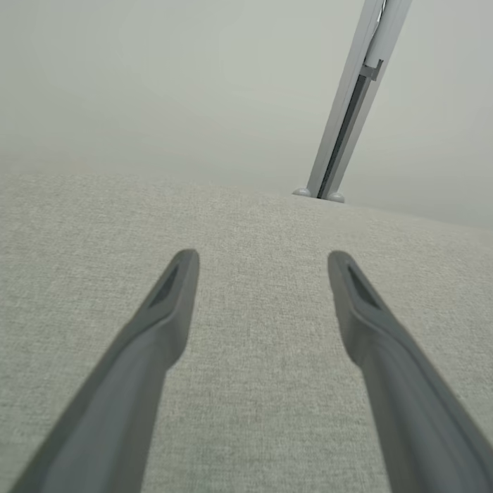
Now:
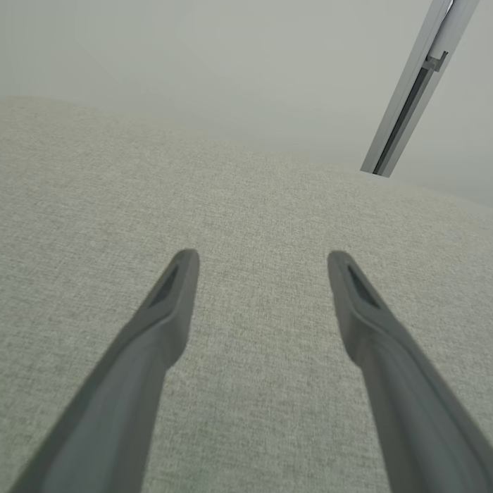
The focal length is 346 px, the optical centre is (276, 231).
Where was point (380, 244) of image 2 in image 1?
[320, 297]
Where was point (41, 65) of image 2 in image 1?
out of view
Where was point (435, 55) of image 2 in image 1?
[371, 64]
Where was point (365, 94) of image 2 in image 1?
[304, 107]
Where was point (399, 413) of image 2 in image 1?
on the gripper
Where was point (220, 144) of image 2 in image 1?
[136, 182]
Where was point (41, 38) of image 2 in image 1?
out of view
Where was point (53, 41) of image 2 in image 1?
out of view
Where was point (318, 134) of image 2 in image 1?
[260, 151]
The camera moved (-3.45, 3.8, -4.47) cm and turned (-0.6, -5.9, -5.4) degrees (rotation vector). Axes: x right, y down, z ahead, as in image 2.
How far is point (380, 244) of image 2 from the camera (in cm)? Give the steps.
In image 1: (320, 297)
Lens distortion: small
Corrected for the turn = (320, 297) rotated by (0.6, 5.9, 5.4) degrees = (350, 300)
Parallax in y = 300 - 244 = 56 px
Pixels from centre = 300 - 231 = 69 px
Depth = (focal length × move down - pixels from centre × move ahead) / parallax = (346 × 3.8 - 69 × (-4.47)) / 56 = (1314.8 - (-308.43)) / 56 = 1623.23 / 56 = 29.0 cm
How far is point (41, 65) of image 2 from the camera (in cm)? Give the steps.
In image 1: out of view, so can't triangulate
Depth by eye ≈ 65.6 cm
